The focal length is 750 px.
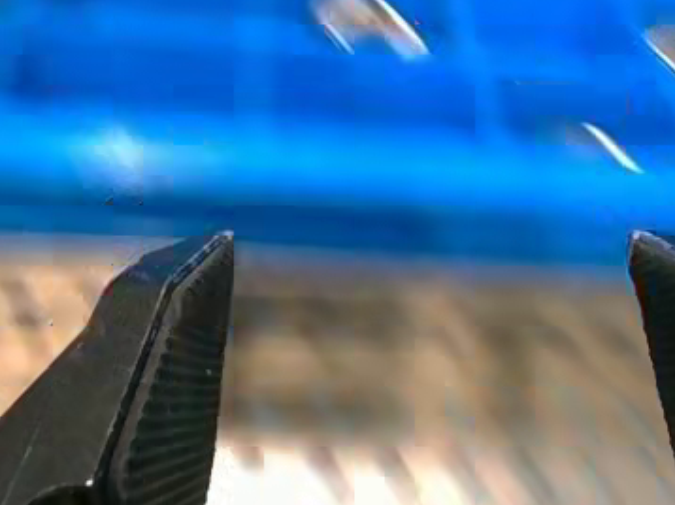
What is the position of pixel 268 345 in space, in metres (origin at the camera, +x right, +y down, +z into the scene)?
(-0.014, 0.019, 0.155)

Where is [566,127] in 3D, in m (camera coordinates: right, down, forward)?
(0.058, -0.032, 0.183)

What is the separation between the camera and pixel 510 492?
0.154 meters

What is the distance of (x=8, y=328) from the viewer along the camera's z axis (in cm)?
13.9

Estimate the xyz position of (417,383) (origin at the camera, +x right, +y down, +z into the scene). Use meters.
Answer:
(0.017, 0.027, 0.159)

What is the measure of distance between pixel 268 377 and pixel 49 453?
92 mm

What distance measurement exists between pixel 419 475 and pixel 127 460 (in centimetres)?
9.9

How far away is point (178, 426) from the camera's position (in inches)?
2.96

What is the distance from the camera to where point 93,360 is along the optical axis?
0.231 feet

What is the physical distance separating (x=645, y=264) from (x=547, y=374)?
6.9 centimetres

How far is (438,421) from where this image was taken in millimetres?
157

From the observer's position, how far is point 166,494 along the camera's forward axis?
0.073 m

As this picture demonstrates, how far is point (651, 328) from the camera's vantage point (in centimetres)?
9.9

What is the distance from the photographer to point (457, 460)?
155 mm

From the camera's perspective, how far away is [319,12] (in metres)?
0.192
